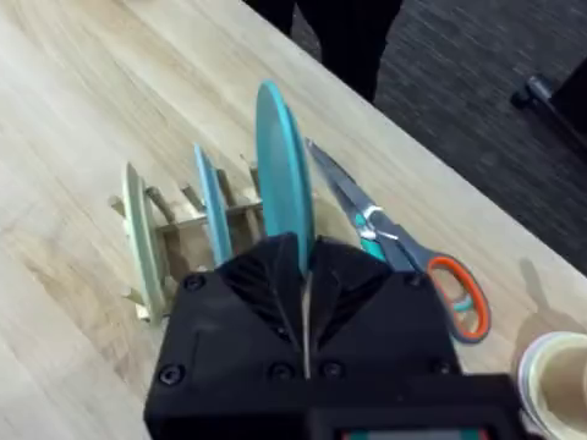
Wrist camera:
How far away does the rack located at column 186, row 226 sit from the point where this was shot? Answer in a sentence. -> It's 0.381 metres away.
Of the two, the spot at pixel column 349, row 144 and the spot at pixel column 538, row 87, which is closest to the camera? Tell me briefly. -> Going with the spot at pixel column 349, row 144.
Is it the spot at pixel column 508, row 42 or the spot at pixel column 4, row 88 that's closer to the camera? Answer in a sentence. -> The spot at pixel column 4, row 88 is closer to the camera.
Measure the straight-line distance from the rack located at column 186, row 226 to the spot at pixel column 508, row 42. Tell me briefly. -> About 1.508 metres.
